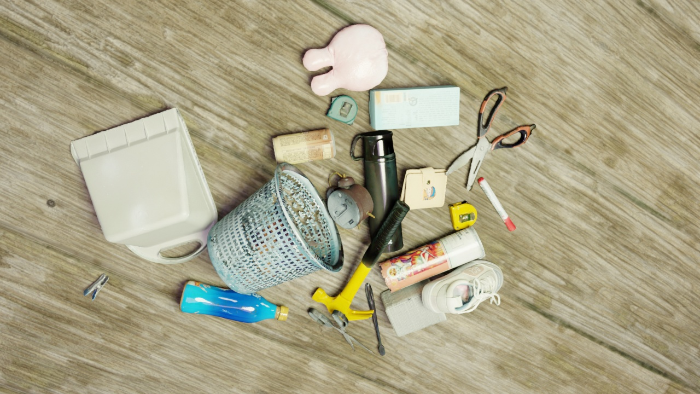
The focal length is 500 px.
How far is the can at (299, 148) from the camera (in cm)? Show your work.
Edges: (273, 151), (334, 141)
Physical span parallel to the image plane ~ 12.0 cm
Apparent span = sqrt((334 - 273)**2 + (151 - 141)**2) = 62 px
Distance from the camera = focal length * physical span / apparent span = 500 * 12.0 / 62 = 96.8 cm
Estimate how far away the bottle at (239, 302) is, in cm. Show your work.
Edges: (181, 295), (288, 313)
Physical span parallel to the image plane ~ 22.4 cm
Apparent span = sqrt((288 - 181)**2 + (313 - 295)**2) = 109 px
Distance from the camera = focal length * physical span / apparent span = 500 * 22.4 / 109 = 102.8 cm
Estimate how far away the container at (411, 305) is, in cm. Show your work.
Edges: (395, 333), (445, 315)
Physical span parallel to the image plane ~ 11.5 cm
Apparent span = sqrt((445 - 395)**2 + (333 - 315)**2) = 53 px
Distance from the camera = focal length * physical span / apparent span = 500 * 11.5 / 53 = 108.5 cm
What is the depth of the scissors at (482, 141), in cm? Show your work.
Edges: (507, 88), (445, 173)
Physical span parallel to the image plane ~ 21.9 cm
Apparent span = sqrt((507 - 445)**2 + (173 - 88)**2) = 105 px
Distance from the camera = focal length * physical span / apparent span = 500 * 21.9 / 105 = 104.3 cm
